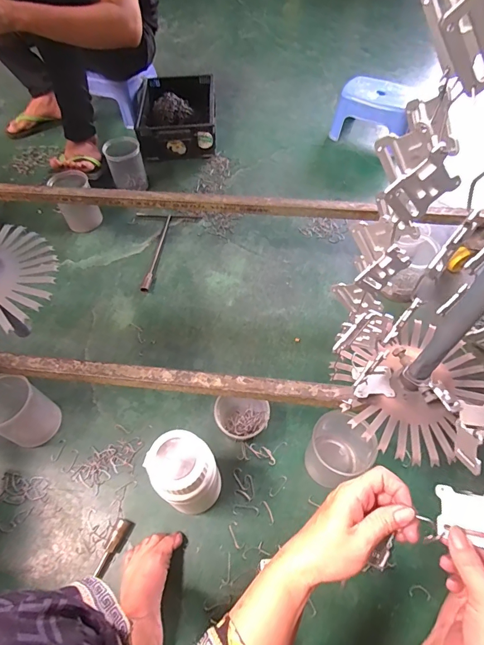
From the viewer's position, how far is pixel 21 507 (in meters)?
0.691

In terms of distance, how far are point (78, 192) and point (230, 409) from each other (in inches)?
26.23

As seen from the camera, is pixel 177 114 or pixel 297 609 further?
pixel 177 114

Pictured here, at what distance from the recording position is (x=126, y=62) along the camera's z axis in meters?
1.226

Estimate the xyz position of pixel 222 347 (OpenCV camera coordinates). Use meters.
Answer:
(-0.045, 0.058, 0.861)

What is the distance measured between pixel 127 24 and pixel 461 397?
3.833 ft

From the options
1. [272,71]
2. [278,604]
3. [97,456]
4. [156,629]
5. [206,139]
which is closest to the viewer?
[278,604]

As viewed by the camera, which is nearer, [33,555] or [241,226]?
[33,555]

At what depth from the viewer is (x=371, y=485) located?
1.109ft

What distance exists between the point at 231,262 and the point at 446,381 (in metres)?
0.635

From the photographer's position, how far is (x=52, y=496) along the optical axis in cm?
70.1

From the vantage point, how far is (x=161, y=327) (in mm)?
891

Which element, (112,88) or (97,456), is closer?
(97,456)

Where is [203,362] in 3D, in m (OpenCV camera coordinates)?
(-0.086, 0.089, 0.843)

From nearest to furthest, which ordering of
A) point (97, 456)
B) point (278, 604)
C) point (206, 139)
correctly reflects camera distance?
point (278, 604)
point (97, 456)
point (206, 139)

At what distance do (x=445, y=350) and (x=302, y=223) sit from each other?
2.436 feet

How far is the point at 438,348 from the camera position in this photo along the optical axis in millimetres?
424

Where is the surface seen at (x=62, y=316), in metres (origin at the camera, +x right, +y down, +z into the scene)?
(-0.433, -0.015, 0.914)

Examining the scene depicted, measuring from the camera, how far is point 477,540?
318mm

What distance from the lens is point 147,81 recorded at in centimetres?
142.8

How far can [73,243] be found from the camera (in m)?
1.052

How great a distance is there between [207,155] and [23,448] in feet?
3.330

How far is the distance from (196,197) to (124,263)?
0.273 m
